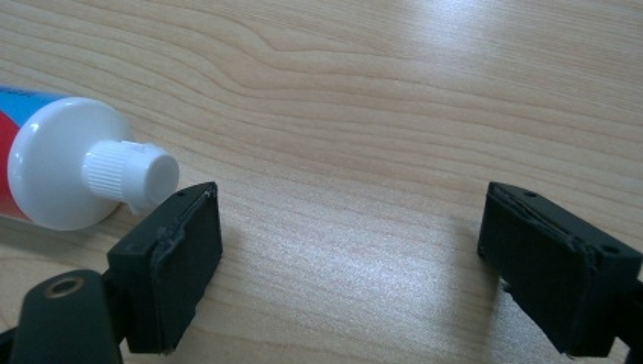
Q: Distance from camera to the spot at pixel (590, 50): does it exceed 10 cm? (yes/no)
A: yes
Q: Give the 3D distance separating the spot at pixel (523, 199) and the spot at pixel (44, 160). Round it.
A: around 11 cm
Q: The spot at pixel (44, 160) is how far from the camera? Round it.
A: around 8 cm
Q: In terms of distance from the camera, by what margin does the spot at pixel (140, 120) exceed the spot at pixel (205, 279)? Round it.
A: around 5 cm
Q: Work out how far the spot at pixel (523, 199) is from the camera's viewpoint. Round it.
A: around 8 cm
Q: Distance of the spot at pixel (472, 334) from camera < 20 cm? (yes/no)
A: yes
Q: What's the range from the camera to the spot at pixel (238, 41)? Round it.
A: around 15 cm
